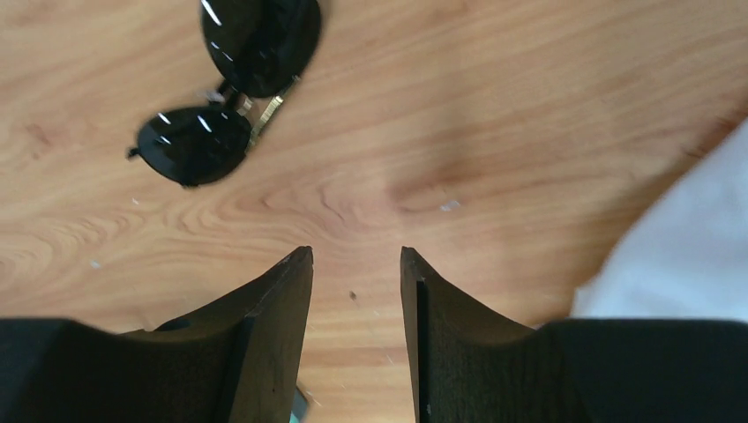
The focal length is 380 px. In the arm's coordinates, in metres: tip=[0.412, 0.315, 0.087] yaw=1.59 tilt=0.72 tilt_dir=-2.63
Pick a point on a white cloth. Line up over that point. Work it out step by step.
White cloth: at (674, 273)
Spot straight below the gripper: (402, 220)
Gap right in the image ≈ 0.111 m
Gap up in the image ≈ 0.001 m
Image right, in the arm's axes = (cos(yaw), sin(yaw)) = (cos(1.59), sin(1.59)) = (-0.019, 1.000)
Image up, in the arm's axes = (-sin(yaw), cos(yaw)) = (-1.000, -0.019)
Move = gap right × image right + gap up × image up = 0.111 × (-0.019, 1.000) + 0.001 × (-1.000, -0.019) = (-0.003, 0.111) m
Goal = tip + move = (0.412, 0.315) + (-0.003, 0.111) = (0.409, 0.426) m
Length of the move = √((-0.003)² + 0.111²) = 0.111 m
Lined up to begin with (within 0.02 m)? 0.111 ≥ 0.02, so no
